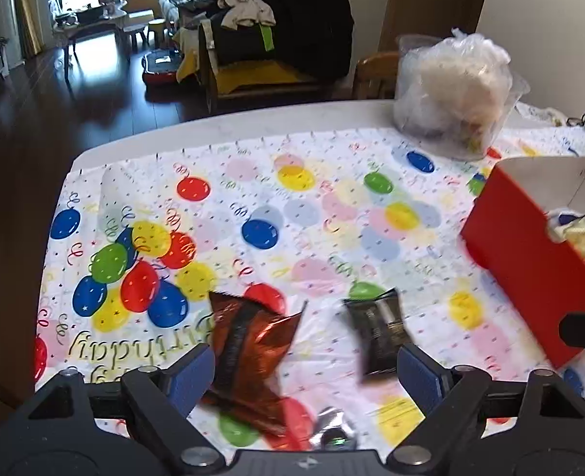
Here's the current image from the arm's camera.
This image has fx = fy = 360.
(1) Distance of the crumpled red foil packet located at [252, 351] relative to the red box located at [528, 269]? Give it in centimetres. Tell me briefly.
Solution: Best guess: 28.6 centimeters.
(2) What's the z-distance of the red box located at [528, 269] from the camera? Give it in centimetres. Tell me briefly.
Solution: The camera is 31.7 centimeters from the red box located at [528, 269].
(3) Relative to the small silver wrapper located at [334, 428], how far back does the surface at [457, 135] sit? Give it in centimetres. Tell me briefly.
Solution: 27.2 centimeters.
